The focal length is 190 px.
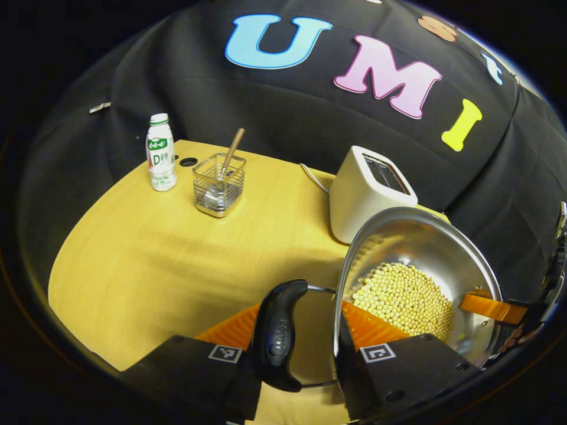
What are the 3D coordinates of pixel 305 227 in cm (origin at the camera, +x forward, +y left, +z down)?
(40.2, -4.6, 3.7)

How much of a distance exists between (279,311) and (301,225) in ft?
1.04

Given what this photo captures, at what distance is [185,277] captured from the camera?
0.26 m

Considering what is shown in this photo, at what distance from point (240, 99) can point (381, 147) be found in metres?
0.55

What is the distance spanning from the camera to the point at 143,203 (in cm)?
34.8

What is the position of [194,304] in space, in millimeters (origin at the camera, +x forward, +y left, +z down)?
(226, 134, 151)

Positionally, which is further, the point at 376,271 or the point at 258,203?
the point at 258,203

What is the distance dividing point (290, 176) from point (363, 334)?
1.705 feet

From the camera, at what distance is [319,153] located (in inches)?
26.11

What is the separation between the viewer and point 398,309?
0.500 feet

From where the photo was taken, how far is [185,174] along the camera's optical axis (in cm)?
46.3

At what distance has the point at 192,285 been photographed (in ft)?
0.81

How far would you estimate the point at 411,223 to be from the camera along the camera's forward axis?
0.18 metres

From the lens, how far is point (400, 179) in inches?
13.38

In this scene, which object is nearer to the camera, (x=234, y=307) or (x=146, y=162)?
(x=234, y=307)

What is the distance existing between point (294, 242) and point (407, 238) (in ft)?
0.71

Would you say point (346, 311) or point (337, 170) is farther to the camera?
point (337, 170)

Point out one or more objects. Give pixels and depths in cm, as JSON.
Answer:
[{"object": "bottle", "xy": [159, 154], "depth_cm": 32.6}, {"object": "table", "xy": [159, 260], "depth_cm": 26.4}, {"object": "black side handle", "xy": [279, 330], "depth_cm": 7.9}, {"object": "steel pot", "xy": [426, 241], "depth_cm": 19.2}]
